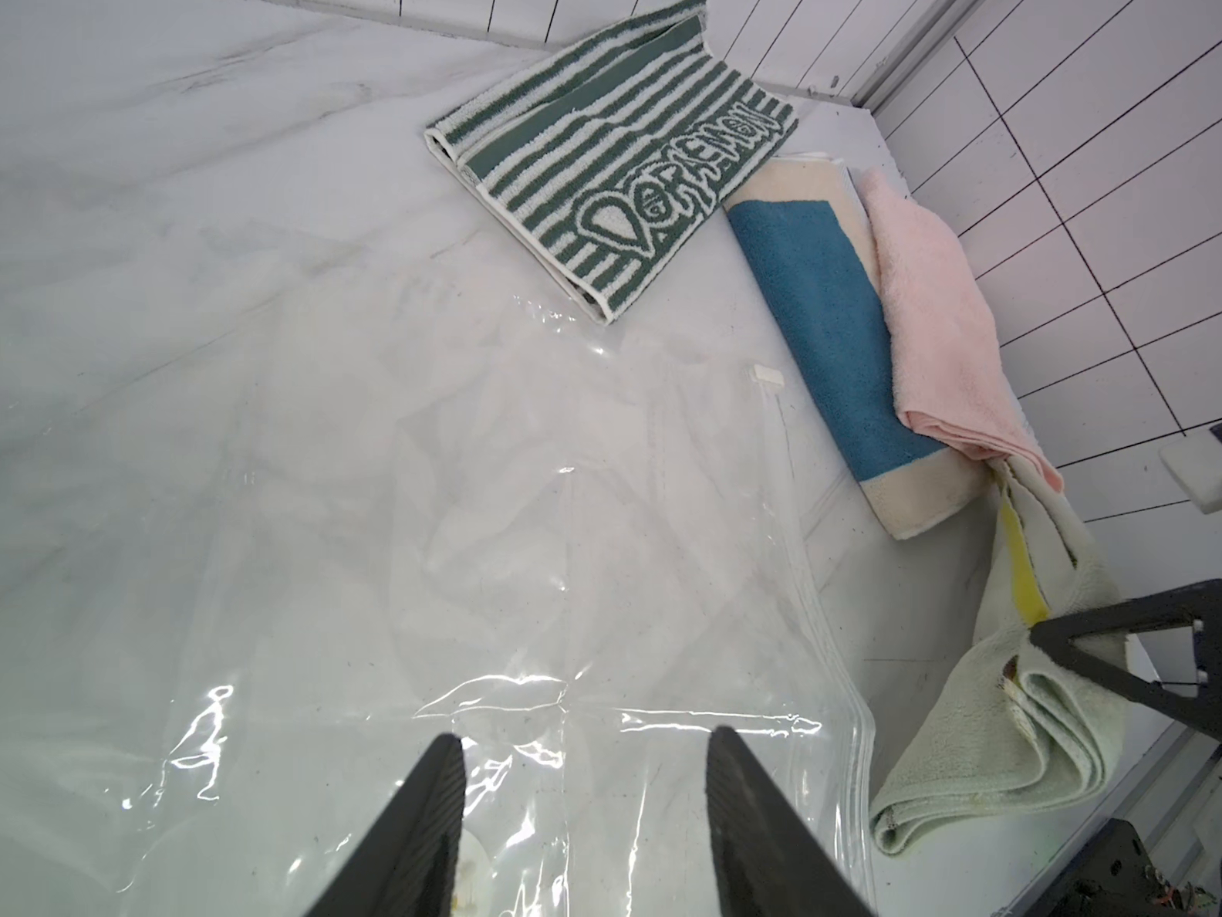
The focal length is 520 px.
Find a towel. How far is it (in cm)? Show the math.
Pixel: (604, 150)
Edges: (551, 57), (705, 217)
Apparent size = √((705 − 551)² + (217 − 57)²) = 222 px
Physical size ≈ 17.8 cm
Distance from the camera = focal length × physical size ÷ apparent size = 520 × 17.8 ÷ 222 = 41.7 cm
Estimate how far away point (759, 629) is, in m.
0.35
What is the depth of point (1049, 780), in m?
0.27
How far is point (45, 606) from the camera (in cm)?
21.4
